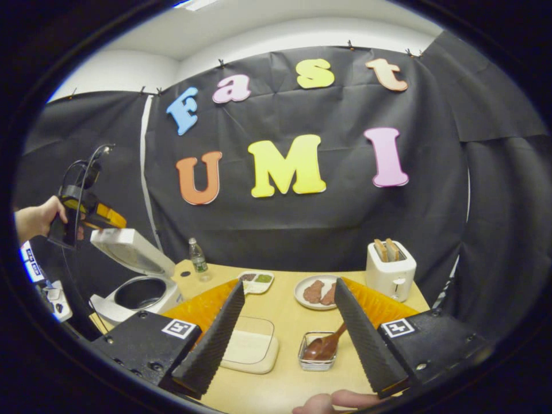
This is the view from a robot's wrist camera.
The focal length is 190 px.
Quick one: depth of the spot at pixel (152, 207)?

Roughly 1.04 meters.

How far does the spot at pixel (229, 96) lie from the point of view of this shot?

Roughly 0.87 meters.

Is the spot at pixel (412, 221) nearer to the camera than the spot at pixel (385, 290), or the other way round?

The spot at pixel (385, 290).

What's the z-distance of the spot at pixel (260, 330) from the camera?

Roughly 0.42 meters.

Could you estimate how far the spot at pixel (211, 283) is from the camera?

Roughly 0.72 meters.

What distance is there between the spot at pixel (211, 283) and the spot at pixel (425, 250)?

Roughly 1.05 meters.

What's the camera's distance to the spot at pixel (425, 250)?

Roughly 0.67 meters.

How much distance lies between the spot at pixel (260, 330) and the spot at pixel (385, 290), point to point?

Roughly 0.38 meters.

